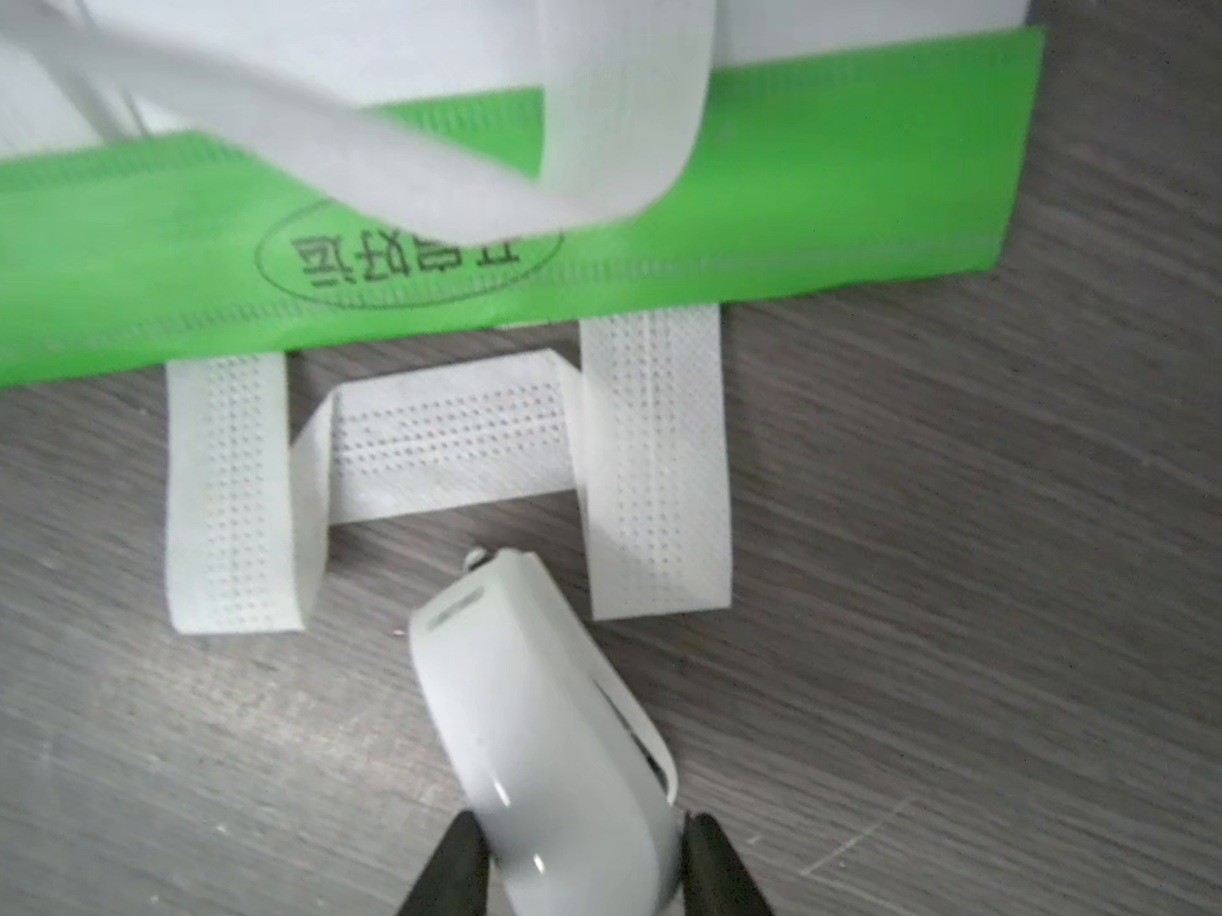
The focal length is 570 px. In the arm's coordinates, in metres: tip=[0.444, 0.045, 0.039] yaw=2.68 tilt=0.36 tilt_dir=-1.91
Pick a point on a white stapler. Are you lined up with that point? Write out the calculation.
White stapler: pixel (538, 758)
Going straight down, the gripper lands at: (605, 840)
Gap right in the image ≈ -0.011 m
Gap up in the image ≈ 0.017 m
Image right, in the arm's axes = (cos(yaw), sin(yaw)) = (cos(2.68), sin(2.68)) = (-0.895, 0.445)
Image up, in the arm's axes = (-sin(yaw), cos(yaw)) = (-0.445, -0.895)
Move = gap right × image right + gap up × image up = -0.011 × (-0.895, 0.445) + 0.017 × (-0.445, -0.895) = (0.002, -0.020) m
Target = tip + move = (0.444, 0.045) + (0.002, -0.020) = (0.446, 0.025) m
Distance to move = √(0.002² + (-0.020)²) = 0.02010 m
Lined up (within 0.02 m)? 0.02010 ≥ 0.02, so no
